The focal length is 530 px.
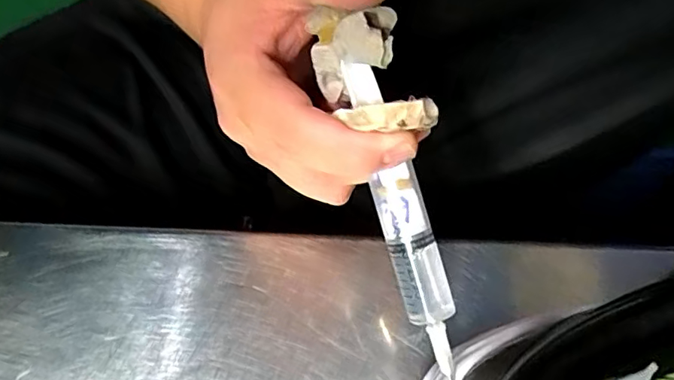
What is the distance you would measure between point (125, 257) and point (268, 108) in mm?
119

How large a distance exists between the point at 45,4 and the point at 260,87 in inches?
54.88

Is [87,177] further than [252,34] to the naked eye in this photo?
Yes

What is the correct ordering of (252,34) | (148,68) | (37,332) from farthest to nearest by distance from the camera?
1. (148,68)
2. (37,332)
3. (252,34)

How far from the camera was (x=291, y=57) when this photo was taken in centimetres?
20.6

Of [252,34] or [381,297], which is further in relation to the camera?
[381,297]

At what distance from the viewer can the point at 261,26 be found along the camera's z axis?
0.637ft

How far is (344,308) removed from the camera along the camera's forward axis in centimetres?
24.6

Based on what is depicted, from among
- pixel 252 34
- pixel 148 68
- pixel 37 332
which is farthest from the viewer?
pixel 148 68

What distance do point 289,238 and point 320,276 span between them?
25 millimetres

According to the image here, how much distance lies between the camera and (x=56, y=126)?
0.323 m

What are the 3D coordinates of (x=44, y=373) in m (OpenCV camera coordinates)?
(-0.124, 0.078, 0.223)

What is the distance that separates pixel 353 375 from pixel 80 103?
240 mm

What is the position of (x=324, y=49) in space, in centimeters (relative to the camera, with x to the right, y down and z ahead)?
(-0.4, -4.9, 18.5)

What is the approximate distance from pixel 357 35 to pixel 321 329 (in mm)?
133

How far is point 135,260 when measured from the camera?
248 mm

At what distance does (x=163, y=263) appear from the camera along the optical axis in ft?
0.817

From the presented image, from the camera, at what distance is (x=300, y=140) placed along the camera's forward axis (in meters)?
0.172

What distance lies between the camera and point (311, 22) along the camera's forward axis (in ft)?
0.599

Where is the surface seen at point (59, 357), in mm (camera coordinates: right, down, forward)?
(-120, 72, 227)

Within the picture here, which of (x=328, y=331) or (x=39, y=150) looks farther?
(x=39, y=150)

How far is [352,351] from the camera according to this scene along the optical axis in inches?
9.39

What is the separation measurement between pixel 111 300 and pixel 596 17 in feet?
0.830
